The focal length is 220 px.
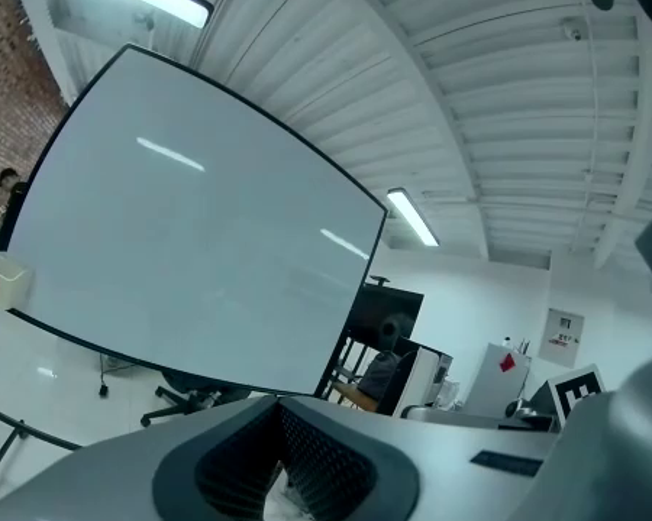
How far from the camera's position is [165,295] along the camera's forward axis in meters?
0.495

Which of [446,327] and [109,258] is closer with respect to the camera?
[109,258]

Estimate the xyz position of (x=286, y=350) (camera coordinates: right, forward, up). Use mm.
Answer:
(-138, 749, -332)

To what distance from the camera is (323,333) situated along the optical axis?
0.851 meters

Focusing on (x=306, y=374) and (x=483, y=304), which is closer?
(x=306, y=374)

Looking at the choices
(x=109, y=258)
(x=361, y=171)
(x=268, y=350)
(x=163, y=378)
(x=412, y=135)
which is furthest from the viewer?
(x=361, y=171)

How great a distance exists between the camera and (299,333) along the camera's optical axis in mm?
778

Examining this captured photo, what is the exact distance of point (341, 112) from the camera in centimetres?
194.0

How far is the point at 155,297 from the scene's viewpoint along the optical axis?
47.8 centimetres

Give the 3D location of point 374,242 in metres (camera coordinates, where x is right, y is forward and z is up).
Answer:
(0.218, 0.998, 0.082)

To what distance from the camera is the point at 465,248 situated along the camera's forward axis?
3300 millimetres

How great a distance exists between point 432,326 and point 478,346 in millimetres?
703

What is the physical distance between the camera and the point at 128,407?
928 mm

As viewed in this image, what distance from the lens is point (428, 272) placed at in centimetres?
357.7

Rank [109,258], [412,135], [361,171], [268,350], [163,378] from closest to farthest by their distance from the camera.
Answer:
[109,258] < [268,350] < [163,378] < [412,135] < [361,171]

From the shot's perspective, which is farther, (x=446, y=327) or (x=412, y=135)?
(x=446, y=327)

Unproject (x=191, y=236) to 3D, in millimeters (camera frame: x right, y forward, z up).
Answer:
(-369, 536, 73)

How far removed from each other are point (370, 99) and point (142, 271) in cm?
208.9

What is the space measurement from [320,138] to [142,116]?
224.2 cm

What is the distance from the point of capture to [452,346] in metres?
2.797

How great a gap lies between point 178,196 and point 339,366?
2.498 metres

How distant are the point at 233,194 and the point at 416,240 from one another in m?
3.825

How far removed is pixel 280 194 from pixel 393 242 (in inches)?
148.47
